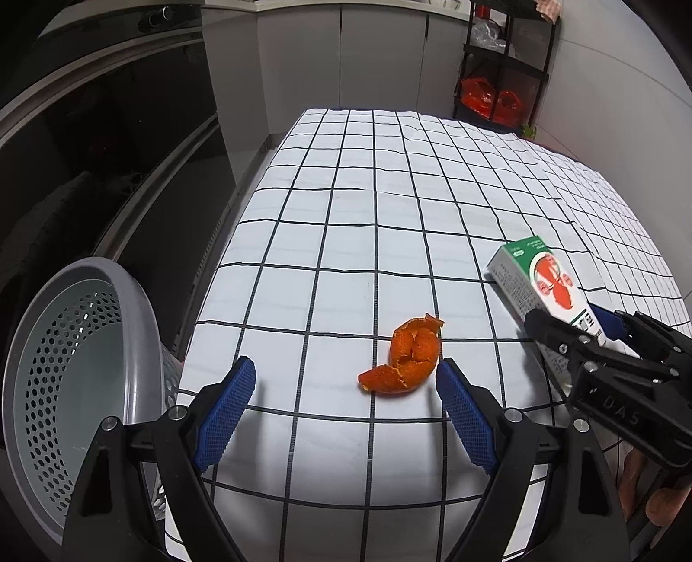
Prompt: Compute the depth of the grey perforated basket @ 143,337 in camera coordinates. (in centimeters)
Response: About 12.3 centimeters

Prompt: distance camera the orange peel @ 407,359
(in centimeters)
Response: About 12.7 centimeters

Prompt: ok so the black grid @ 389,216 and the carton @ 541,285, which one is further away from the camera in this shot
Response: The black grid

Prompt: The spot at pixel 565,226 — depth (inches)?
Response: About 8.5 inches

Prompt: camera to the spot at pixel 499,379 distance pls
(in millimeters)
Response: About 132 millimeters

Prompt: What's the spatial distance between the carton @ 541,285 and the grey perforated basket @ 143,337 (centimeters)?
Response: About 24.5 centimeters

